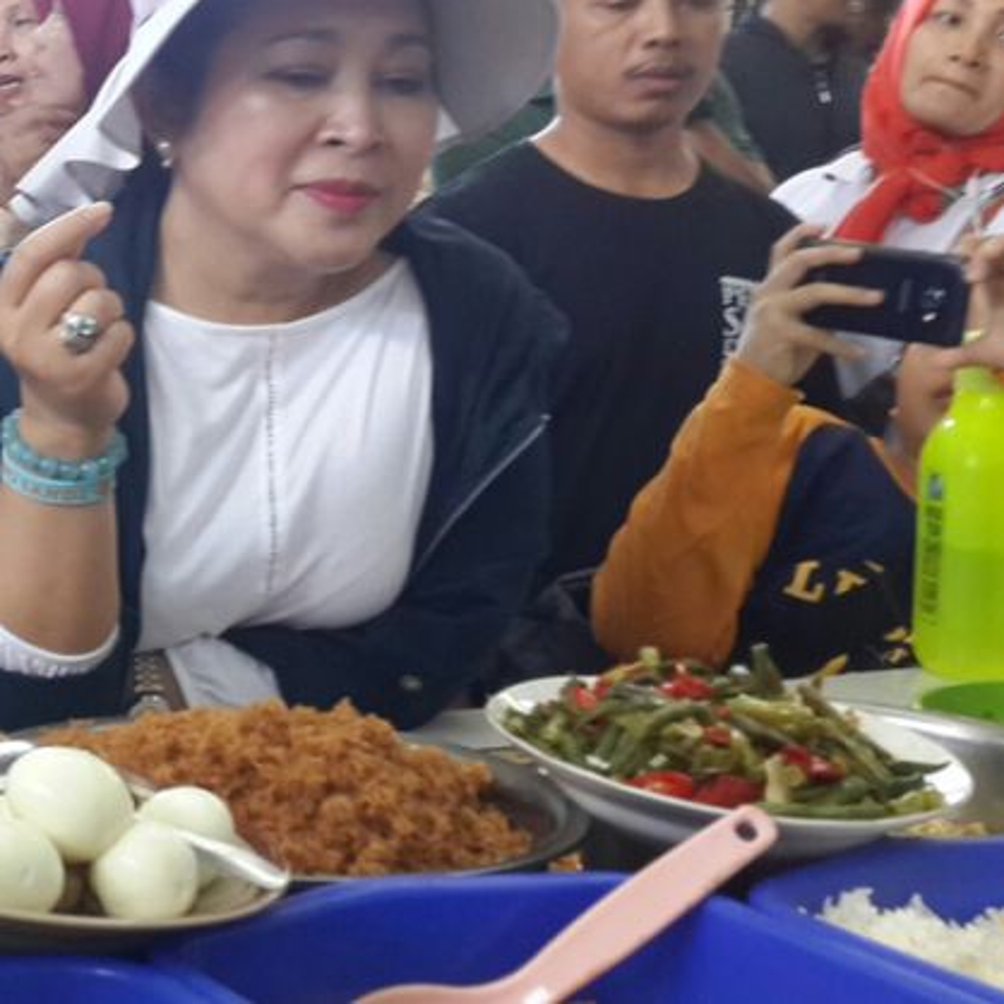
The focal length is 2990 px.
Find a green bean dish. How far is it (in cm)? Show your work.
Pixel: (726, 738)
Endpoints: (510, 714), (942, 801)
Size in pixels = √((942 - 510)² + (801 - 714)²) = 441 px
Physical size ≈ 24.1 cm
Distance = focal length × physical size / size in pixels = 2990 × 24.1 / 441 = 163.4 cm
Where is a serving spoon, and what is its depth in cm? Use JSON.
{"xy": [140, 793], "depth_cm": 145.4}
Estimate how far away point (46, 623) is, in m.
1.73
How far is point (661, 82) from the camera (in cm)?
261.1
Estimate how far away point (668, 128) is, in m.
2.64
